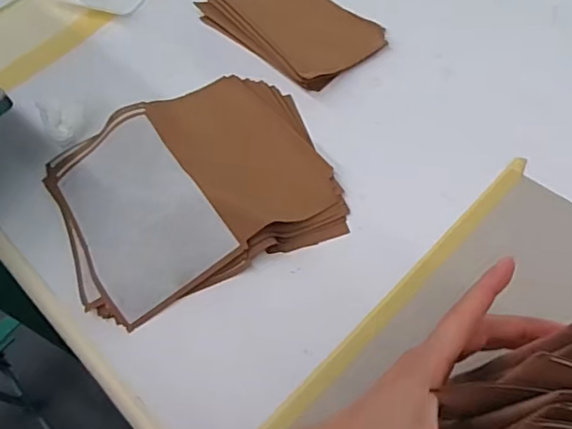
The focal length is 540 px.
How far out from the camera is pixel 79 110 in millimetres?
579

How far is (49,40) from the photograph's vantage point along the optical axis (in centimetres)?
63.0

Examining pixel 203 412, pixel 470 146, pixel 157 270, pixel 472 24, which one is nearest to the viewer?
pixel 203 412

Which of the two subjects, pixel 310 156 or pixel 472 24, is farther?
pixel 472 24

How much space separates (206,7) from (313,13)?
0.130m

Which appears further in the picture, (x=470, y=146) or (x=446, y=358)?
(x=470, y=146)

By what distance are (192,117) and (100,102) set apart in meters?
0.129

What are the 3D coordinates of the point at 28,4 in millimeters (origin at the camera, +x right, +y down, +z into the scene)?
(-325, -266, 683)

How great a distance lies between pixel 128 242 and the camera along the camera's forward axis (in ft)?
1.503

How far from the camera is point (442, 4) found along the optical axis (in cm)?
61.3

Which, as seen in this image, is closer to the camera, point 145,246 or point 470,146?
point 145,246

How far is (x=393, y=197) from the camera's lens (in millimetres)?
491

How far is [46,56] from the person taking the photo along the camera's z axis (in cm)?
61.4

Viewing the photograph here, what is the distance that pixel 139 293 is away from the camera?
0.451 meters

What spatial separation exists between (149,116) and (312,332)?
0.863 ft

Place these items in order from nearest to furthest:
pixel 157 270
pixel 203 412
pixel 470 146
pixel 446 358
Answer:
pixel 446 358 < pixel 203 412 < pixel 157 270 < pixel 470 146

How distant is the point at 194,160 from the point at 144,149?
0.161ft

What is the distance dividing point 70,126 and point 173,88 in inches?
4.75

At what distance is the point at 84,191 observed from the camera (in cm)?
50.3

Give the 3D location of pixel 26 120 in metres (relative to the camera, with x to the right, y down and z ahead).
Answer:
(-0.264, -0.096, 0.554)

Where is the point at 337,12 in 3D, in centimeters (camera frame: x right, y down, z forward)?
(6.0, -23.4, 62.1)

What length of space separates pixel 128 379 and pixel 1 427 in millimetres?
1091

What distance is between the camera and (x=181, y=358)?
431 millimetres
